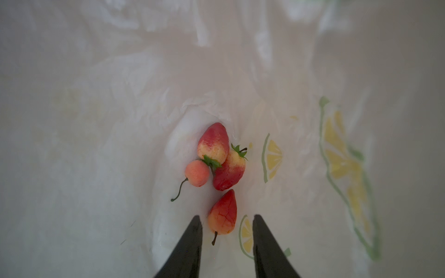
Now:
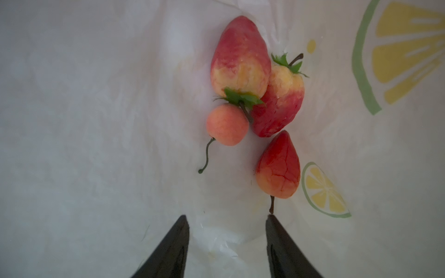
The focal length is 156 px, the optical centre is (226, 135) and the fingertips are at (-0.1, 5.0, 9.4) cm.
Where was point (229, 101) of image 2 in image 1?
[204, 162]
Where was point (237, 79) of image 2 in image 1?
[211, 152]
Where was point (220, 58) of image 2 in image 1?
[205, 140]
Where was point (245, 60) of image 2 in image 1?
[217, 145]
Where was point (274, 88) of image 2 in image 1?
[228, 161]
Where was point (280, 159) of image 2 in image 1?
[225, 205]
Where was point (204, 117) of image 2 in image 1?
[186, 165]
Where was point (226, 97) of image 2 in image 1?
[203, 159]
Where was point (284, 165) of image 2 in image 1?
[227, 209]
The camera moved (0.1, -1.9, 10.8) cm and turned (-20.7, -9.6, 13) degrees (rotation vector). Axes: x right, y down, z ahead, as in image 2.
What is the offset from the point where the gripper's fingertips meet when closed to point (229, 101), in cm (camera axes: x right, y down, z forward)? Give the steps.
Match in image 1: (204, 162)
Lens distortion: small
Without the rotation = (204, 162) rotated by (20.7, 9.6, -13) degrees = (230, 107)
Disparity in y = 107 - 101 = 6 px, too small to triangulate
Estimated depth ≈ 13.8 cm
Right of the camera = (x - centre x) · depth / focal length = (229 - 226) · 13.8 / 156 = 0.3 cm
Down from the camera = (y - centre y) · depth / focal length = (101 - 135) · 13.8 / 156 = -3.0 cm
From the fingertips = (right, down, depth) - fingertips = (0.3, -3.0, 13.8) - (-0.1, 5.0, 9.4) = (0.4, -8.0, 4.4) cm
Between the fingers? no
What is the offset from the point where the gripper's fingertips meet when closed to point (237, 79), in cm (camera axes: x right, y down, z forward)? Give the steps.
Match in image 1: (211, 152)
Lens distortion: small, but non-square pixels can throw off triangulation
Estimated depth ≈ 12.1 cm
Right of the camera ≈ 0.8 cm
Down from the camera ≈ -4.1 cm
From the fingertips = (right, down, depth) - fingertips = (0.8, -4.1, 12.1) - (-0.1, 5.0, 9.4) = (0.9, -9.1, 2.7) cm
Between the fingers? no
